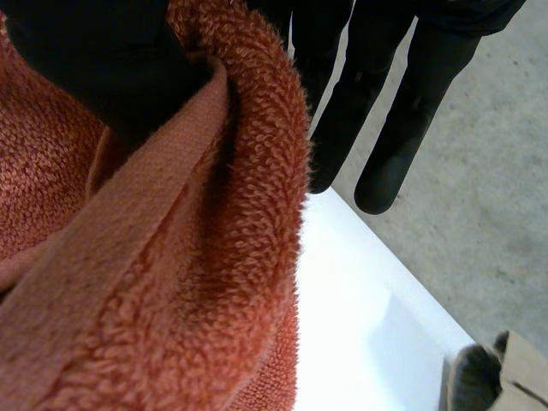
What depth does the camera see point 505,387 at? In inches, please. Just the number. 9.7
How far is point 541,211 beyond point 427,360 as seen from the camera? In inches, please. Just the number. 6.0
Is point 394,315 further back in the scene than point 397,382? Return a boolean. true
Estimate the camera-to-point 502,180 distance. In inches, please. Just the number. 20.9
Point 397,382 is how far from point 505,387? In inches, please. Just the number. 3.0
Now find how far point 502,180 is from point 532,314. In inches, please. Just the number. 8.5
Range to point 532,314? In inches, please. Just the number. 20.6
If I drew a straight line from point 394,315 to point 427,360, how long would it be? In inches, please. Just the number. 2.2
